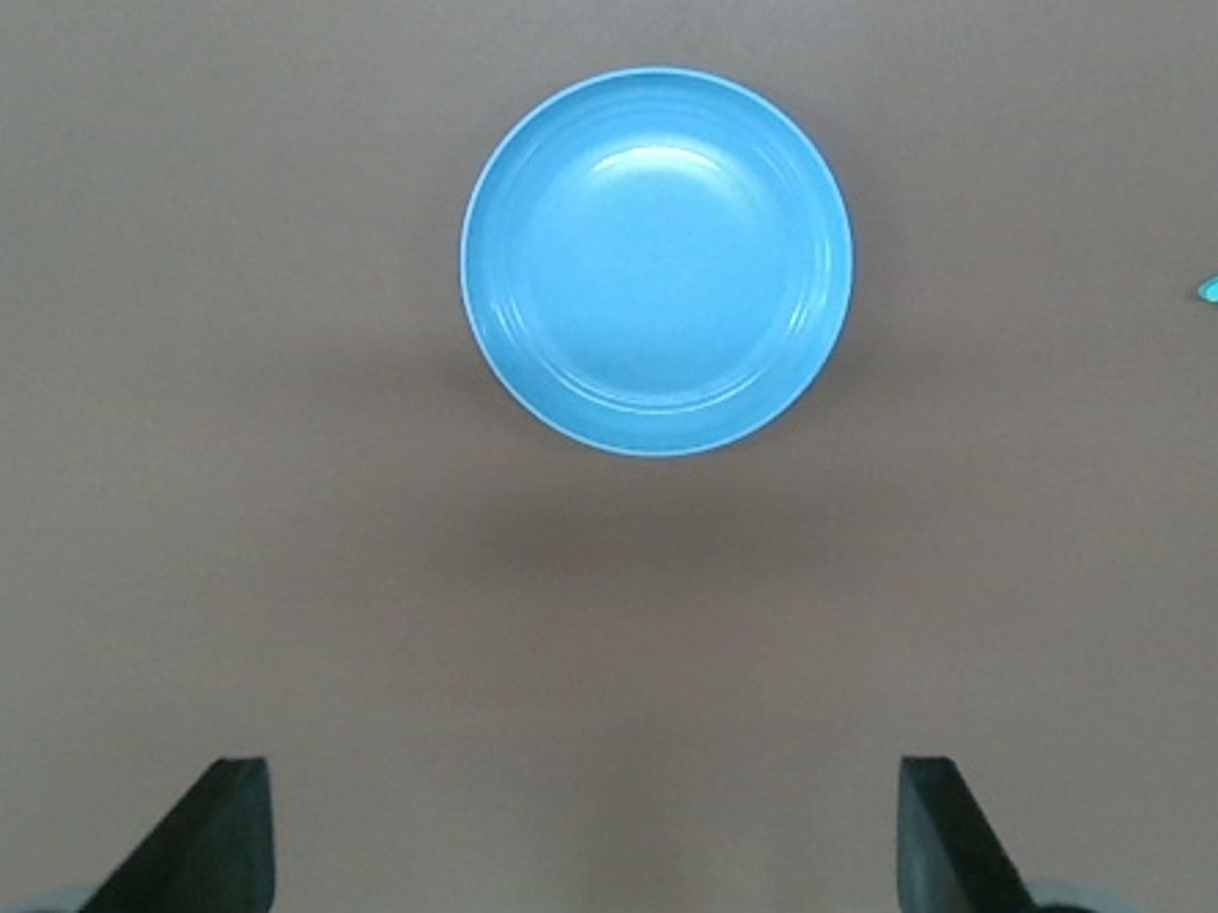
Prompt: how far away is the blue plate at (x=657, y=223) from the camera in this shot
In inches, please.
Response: About 21.7 in from the camera.

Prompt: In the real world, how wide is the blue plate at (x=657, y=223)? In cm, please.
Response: The blue plate at (x=657, y=223): about 19.7 cm.

